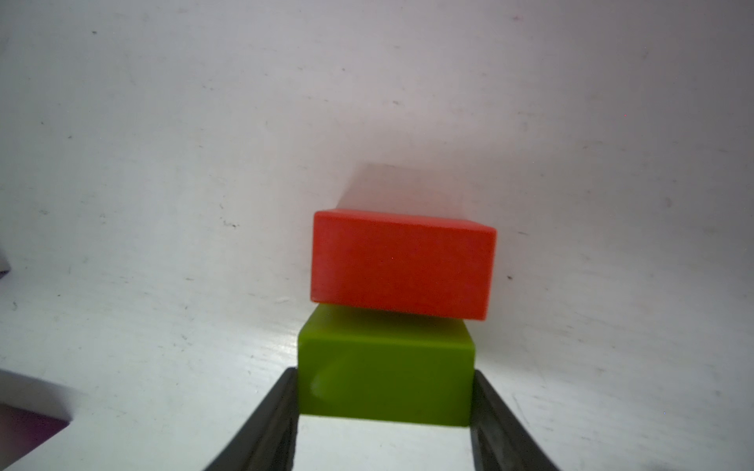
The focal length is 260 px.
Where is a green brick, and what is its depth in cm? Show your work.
Location: (383, 365)
Opposite edges: (298, 357), (473, 371)
Size in pixels = sqrt((473 - 298)^2 + (371 - 357)^2) = 176 px
Real size ≈ 5.8 cm
Depth = focal length * real size / size in pixels = 260 * 5.8 / 176 = 8.6 cm
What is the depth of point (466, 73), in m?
0.104
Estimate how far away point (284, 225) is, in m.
0.114
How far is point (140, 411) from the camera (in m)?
0.128
